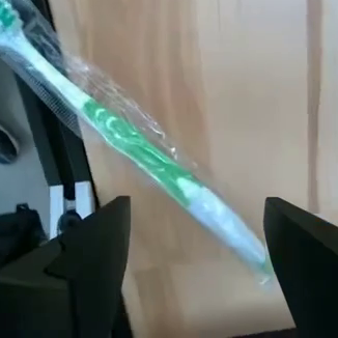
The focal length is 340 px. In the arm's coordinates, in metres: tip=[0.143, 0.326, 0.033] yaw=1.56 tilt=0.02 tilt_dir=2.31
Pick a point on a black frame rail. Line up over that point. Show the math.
Black frame rail: at (58, 162)
Where the gripper would land: (189, 163)
Error right in the image ≈ -0.057 m
Error up in the image ≈ 0.000 m
Image right, in the arm's axes = (cos(yaw), sin(yaw)) = (cos(1.56), sin(1.56)) = (0.011, 1.000)
Image up, in the arm's axes = (-sin(yaw), cos(yaw)) = (-1.000, 0.011)
Move = error right × image right + error up × image up = -0.057 × (0.011, 1.000) + 0.000 × (-1.000, 0.011) = (-0.001, -0.057) m
New position = tip + move = (0.143, 0.326) + (-0.001, -0.057) = (0.142, 0.269) m
Length of the move = √((-0.001)² + (-0.057)²) = 0.057 m
Lined up before moving (within 0.02 m)? 0.057 ≥ 0.02, so no
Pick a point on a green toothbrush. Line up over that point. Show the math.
Green toothbrush: at (114, 130)
Where the gripper would land: (189, 163)
Error right in the image ≈ -0.031 m
Error up in the image ≈ 0.018 m
Image right, in the arm's axes = (cos(yaw), sin(yaw)) = (cos(1.56), sin(1.56)) = (0.011, 1.000)
Image up, in the arm's axes = (-sin(yaw), cos(yaw)) = (-1.000, 0.011)
Move = error right × image right + error up × image up = -0.031 × (0.011, 1.000) + 0.018 × (-1.000, 0.011) = (-0.018, -0.031) m
New position = tip + move = (0.143, 0.326) + (-0.018, -0.031) = (0.125, 0.295) m
Length of the move = √((-0.018)² + (-0.031)²) = 0.036 m
Lined up before moving (within 0.02 m)? 0.036 ≥ 0.02, so no
